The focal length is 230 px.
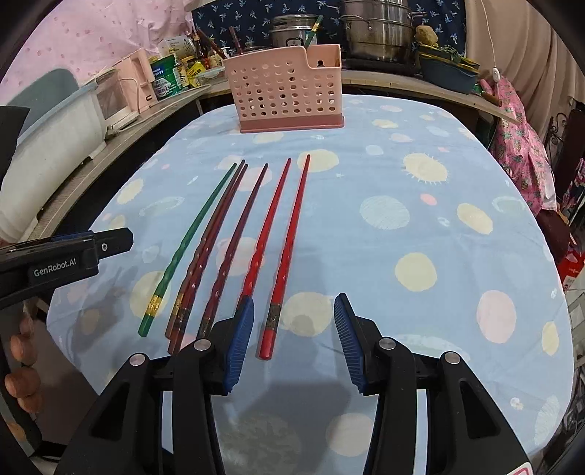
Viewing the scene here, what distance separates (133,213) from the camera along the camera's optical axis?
26.7cm

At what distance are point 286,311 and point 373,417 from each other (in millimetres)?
96

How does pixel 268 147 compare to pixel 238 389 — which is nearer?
pixel 238 389

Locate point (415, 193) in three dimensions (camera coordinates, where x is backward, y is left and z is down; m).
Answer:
(-0.213, -0.130, -0.056)

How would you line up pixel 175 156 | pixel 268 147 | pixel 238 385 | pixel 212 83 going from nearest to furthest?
pixel 238 385 < pixel 268 147 < pixel 175 156 < pixel 212 83

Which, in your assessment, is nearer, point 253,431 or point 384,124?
point 253,431

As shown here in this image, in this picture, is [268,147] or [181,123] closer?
[268,147]

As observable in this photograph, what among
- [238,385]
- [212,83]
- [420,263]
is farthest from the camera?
[212,83]

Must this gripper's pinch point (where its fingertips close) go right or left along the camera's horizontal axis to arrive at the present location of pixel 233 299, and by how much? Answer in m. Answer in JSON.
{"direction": "left", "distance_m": 0.048}

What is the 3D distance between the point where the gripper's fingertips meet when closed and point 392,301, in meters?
0.072

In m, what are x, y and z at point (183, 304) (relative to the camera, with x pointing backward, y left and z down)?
(-0.166, 0.090, 0.048)

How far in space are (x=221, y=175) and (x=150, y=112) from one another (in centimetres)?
51.0

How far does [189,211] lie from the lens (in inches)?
9.61

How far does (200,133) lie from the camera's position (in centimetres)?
41.6

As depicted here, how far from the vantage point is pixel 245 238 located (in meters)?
0.204

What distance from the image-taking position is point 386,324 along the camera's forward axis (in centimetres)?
13.8

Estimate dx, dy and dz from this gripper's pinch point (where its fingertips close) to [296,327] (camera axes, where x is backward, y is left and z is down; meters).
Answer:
(-0.018, -0.001, 0.020)

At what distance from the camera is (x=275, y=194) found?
23.5 centimetres

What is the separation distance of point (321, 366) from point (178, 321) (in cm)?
11.4

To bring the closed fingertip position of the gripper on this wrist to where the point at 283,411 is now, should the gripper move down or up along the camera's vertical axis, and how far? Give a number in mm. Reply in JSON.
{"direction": "down", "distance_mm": 65}

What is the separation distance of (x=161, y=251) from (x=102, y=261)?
0.113m

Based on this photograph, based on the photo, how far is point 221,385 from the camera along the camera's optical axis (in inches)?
2.48

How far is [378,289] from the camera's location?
0.156m

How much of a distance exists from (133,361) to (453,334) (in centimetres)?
18.5

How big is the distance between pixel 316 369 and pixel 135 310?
170 mm

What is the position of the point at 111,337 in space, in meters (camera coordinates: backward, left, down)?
(-0.150, 0.175, 0.089)

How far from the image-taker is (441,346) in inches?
4.71
